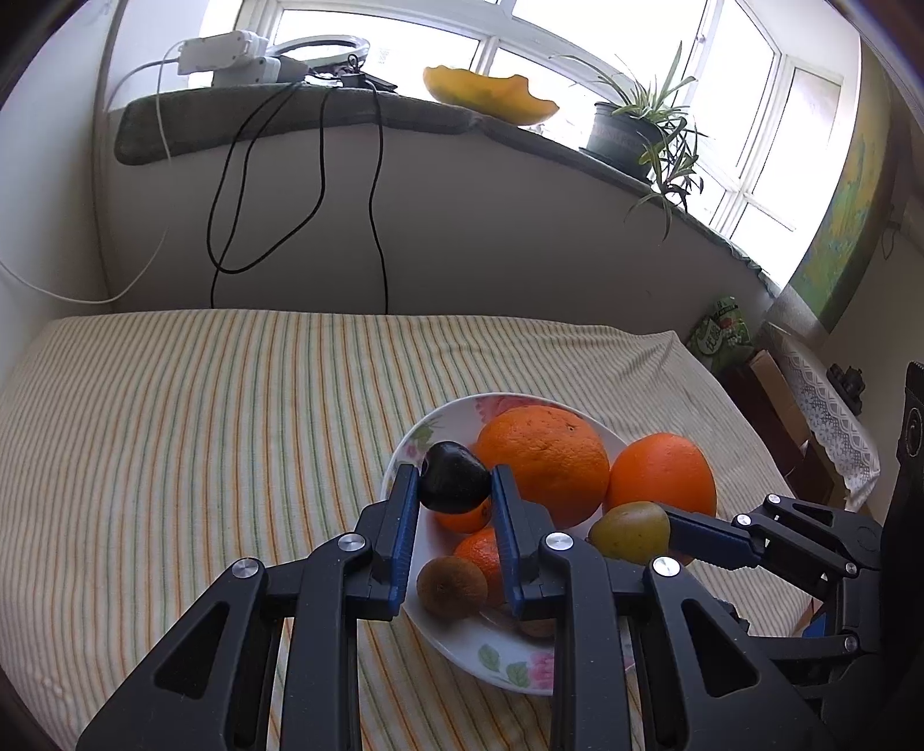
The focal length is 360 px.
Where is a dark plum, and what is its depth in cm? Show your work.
Pixel: (452, 478)
Opposite edges: (449, 513), (463, 445)
Apparent size = sqrt((463 - 449)^2 + (513 - 445)^2) = 69 px
Physical size: about 2.3 cm
Depth = focal length * physical size / apparent size = 360 * 2.3 / 69 = 12.0 cm
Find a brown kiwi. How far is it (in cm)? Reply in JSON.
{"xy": [452, 586], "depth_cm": 11.3}
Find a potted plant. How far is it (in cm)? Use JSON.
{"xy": [641, 138], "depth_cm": 37.3}
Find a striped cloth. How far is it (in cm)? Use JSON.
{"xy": [202, 427], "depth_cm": 17.4}
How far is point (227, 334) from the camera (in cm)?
23.1
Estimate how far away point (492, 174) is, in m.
0.375
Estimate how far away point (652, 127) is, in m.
0.345
